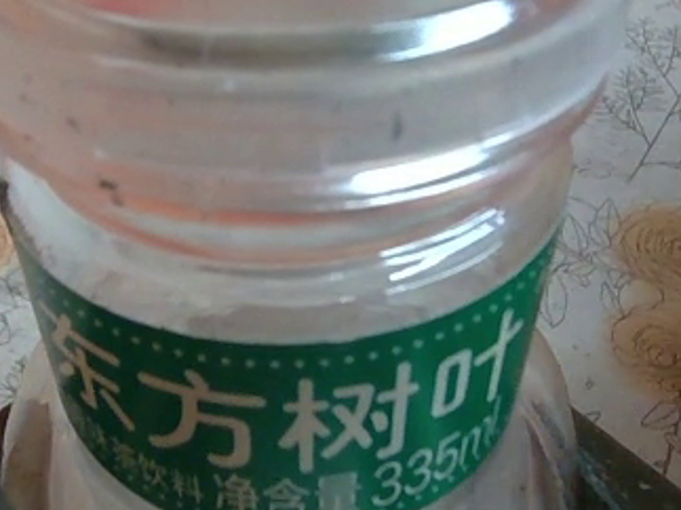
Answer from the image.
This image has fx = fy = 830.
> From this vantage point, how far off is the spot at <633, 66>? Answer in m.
0.338 meters
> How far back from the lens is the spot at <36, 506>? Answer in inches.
3.2 inches
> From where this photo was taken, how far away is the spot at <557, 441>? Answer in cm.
8.6 centimeters
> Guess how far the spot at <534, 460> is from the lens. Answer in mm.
84 millimeters
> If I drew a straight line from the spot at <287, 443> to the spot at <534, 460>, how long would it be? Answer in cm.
2.9 centimeters
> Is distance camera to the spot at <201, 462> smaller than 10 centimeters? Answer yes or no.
yes
